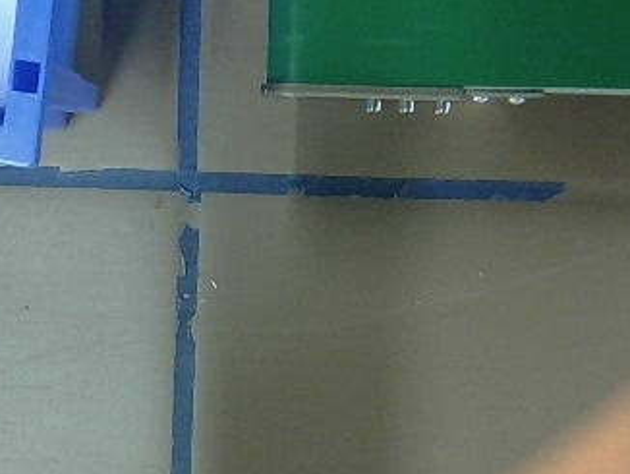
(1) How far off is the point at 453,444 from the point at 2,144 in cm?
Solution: 28.3 centimetres
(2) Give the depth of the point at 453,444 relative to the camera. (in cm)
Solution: 46.6 centimetres
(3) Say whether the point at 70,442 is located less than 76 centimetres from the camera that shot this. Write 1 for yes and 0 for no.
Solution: 1
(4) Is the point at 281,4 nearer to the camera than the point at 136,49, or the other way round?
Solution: The point at 281,4
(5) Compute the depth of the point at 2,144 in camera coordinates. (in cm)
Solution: 28.7 centimetres
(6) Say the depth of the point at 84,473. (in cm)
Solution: 44.4 centimetres
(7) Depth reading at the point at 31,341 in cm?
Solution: 43.5 centimetres
